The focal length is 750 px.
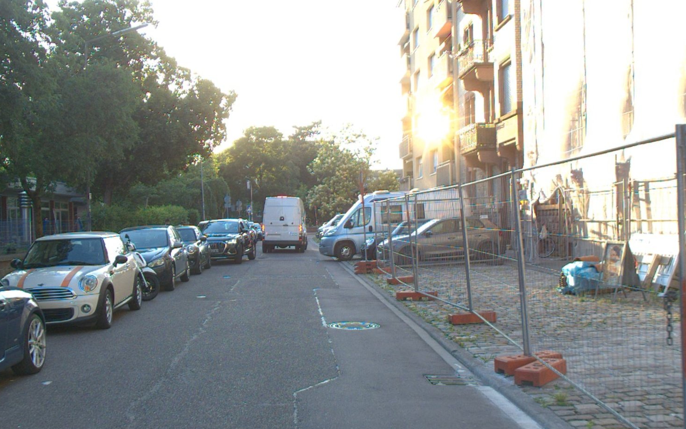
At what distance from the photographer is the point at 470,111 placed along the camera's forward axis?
1478 inches

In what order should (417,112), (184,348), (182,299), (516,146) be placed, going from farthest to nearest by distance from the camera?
(417,112) → (516,146) → (182,299) → (184,348)

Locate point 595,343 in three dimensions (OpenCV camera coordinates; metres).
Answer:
(3.00, 1.47, 9.04)

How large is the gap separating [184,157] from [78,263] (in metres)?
28.4

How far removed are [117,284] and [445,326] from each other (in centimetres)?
522

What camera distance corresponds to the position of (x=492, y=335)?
397 inches

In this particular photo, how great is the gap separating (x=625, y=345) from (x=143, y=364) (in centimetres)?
557

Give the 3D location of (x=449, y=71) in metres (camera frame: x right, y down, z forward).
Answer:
(5.60, -7.18, 39.98)

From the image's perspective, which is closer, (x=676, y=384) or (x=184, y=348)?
(x=676, y=384)

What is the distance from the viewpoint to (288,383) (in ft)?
24.2

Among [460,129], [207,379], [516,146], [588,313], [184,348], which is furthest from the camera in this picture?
[460,129]

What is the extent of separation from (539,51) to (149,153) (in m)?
23.0

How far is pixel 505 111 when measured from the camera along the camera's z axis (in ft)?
96.6

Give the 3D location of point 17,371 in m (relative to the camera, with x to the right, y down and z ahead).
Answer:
(-3.39, 1.56, 7.69)

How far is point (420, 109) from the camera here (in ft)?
163

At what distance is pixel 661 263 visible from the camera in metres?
13.8

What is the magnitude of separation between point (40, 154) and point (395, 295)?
12.9 metres

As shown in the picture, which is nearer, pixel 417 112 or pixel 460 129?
pixel 460 129

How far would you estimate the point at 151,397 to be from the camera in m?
6.65

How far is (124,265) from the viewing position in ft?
40.1

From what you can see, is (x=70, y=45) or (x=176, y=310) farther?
(x=70, y=45)

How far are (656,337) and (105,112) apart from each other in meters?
21.6

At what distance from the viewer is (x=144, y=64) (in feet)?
134
